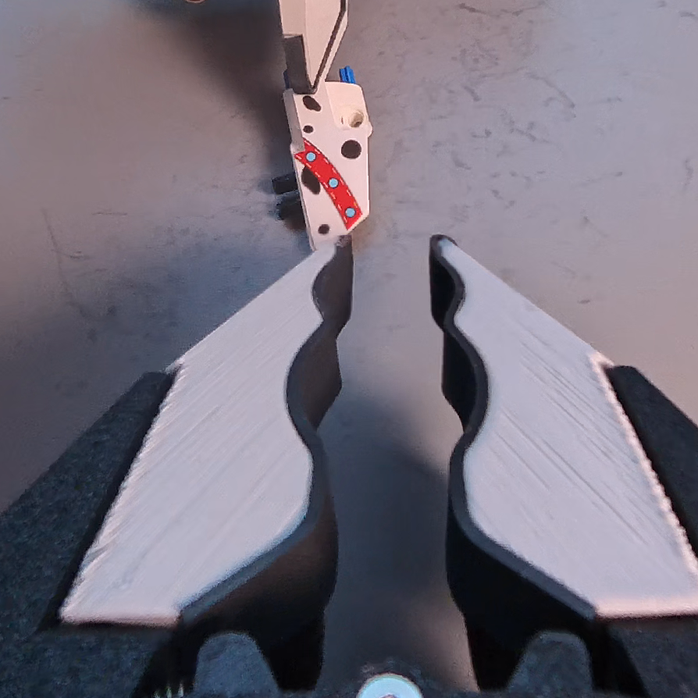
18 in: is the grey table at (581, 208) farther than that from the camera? No
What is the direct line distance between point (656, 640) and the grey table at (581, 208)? 5.7 in
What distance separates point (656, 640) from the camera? 2.4 in
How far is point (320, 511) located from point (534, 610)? 1.0 in
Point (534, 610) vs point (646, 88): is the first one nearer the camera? Yes
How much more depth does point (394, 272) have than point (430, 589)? 1.2 in
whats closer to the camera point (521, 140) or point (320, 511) Point (320, 511)
